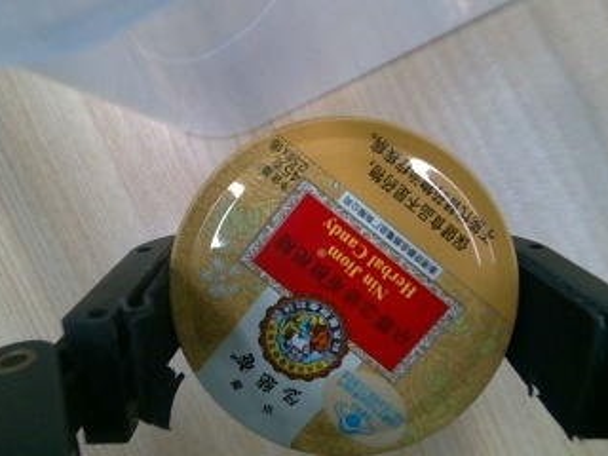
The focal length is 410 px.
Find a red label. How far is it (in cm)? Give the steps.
Pixel: (316, 257)
Opposite edges: (279, 226), (418, 338)
Span in the image = √((418 − 279)² + (338 − 226)²) = 179 px
Actual span ≈ 3.2 cm
Depth = focal length × actual span / span in the image = 410 × 3.2 / 179 = 7.3 cm
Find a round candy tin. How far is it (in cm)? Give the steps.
Pixel: (344, 261)
Opposite edges: (173, 285), (517, 285)
Span in the image = 517 − 173 = 344 px
Actual span ≈ 6.2 cm
Depth = focal length × actual span / span in the image = 410 × 6.2 / 344 = 7.4 cm
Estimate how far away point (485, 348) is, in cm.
7.4
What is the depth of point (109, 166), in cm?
13.0
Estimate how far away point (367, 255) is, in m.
0.072
